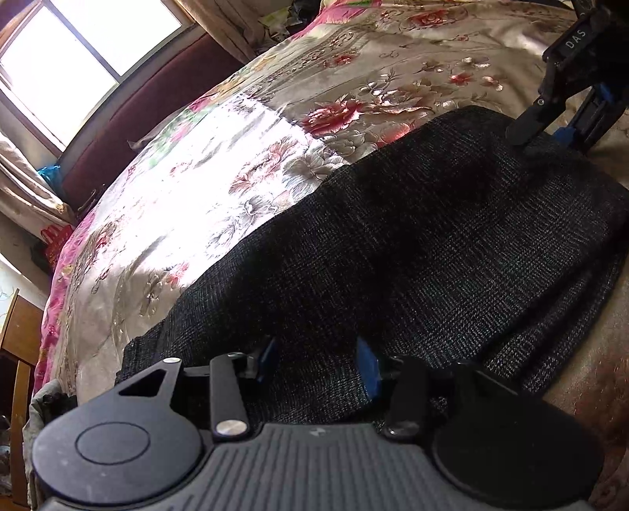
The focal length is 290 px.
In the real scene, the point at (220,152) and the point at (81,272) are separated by 48.9 cm, point to point.
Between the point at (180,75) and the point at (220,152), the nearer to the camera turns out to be the point at (220,152).
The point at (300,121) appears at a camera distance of 39.1 cm.
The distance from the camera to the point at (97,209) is 93.5 cm.
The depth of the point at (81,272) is 57.2 cm.
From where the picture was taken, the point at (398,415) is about 6.4 cm away.
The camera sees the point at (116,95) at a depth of 153.4 cm.
